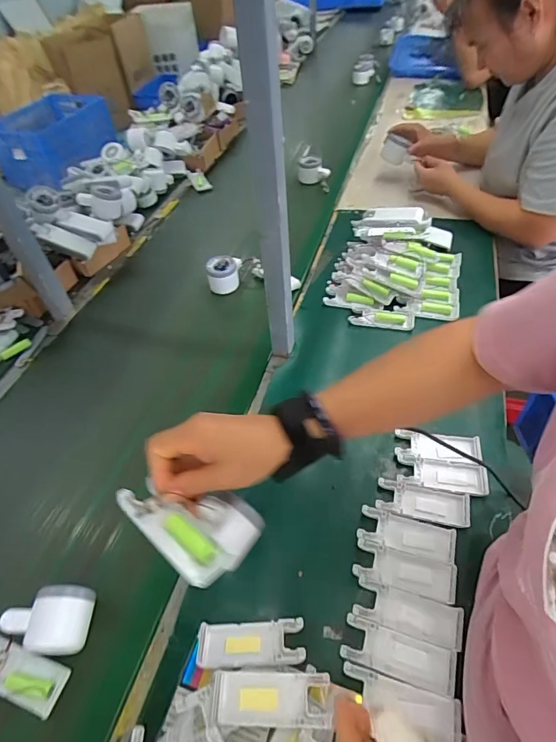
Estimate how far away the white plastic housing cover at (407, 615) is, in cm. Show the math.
Edges: (354, 605), (462, 637)
Physical size ≈ 11.6 cm
Apparent size = √((462 − 354)² + (637 − 605)²) = 113 px
Focal length ≈ 420 px
Distance from the camera = focal length × physical size ÷ apparent size = 420 × 11.6 ÷ 113 = 43.1 cm
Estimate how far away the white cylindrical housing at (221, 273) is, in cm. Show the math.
Edges: (223, 255), (223, 296)
Physical size ≈ 8.0 cm
Apparent size = 296 − 255 = 41 px
Distance from the camera = focal length × physical size ÷ apparent size = 420 × 8.0 ÷ 41 = 82.0 cm
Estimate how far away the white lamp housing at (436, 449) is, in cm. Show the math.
Edges: (394, 435), (480, 443)
Physical size ≈ 11.3 cm
Apparent size = √((480 − 394)² + (443 − 435)²) = 86 px
Distance from the camera = focal length × physical size ÷ apparent size = 420 × 11.3 ÷ 86 = 55.2 cm
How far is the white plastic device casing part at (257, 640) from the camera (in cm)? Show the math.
Edges: (196, 654), (304, 648)
Physical size ≈ 10.9 cm
Apparent size = √((304 − 196)² + (654 − 648)²) = 108 px
Distance from the camera = focal length × physical size ÷ apparent size = 420 × 10.9 ÷ 108 = 42.4 cm
